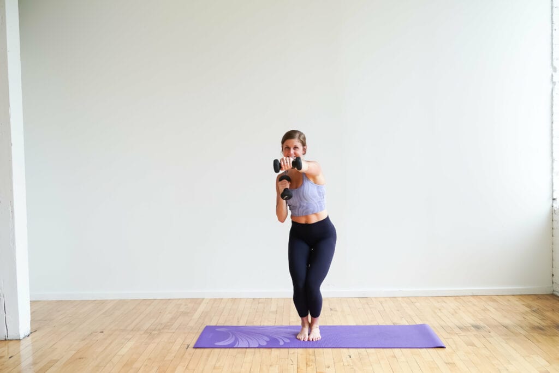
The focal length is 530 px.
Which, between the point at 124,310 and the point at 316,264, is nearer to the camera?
the point at 316,264

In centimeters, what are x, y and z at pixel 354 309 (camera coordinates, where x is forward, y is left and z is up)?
(439, -62, -102)

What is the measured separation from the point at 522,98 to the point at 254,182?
2.54 metres

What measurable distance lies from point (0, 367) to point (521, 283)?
4213 mm

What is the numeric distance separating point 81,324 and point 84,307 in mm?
528

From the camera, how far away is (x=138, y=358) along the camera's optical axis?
3309 mm

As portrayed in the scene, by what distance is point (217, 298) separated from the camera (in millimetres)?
4848

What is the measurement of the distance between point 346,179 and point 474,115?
1287 mm

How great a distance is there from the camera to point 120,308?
452 cm

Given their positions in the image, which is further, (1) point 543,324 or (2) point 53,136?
(2) point 53,136

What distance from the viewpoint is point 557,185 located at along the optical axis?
4.79 metres

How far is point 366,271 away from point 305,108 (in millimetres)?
1586

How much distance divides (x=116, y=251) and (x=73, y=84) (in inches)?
62.0

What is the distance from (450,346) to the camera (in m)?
3.42

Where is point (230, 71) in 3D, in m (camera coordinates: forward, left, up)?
(4.80, 0.45, 1.05)

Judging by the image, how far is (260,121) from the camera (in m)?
4.81

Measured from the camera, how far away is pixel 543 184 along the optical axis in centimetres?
480

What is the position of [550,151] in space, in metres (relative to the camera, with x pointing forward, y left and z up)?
(4.78, -2.45, 0.31)

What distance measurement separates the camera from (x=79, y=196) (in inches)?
192

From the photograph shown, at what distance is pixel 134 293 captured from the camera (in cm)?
486
